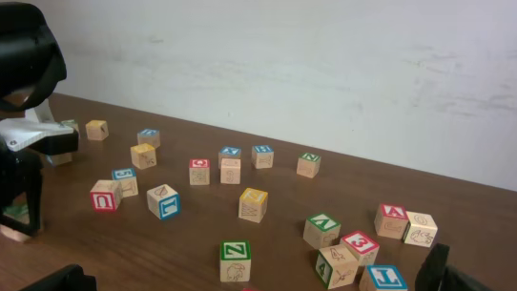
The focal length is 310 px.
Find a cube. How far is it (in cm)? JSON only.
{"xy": [383, 289], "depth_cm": 28.3}
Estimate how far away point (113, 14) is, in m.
0.709
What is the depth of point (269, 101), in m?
0.638
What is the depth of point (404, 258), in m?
0.364
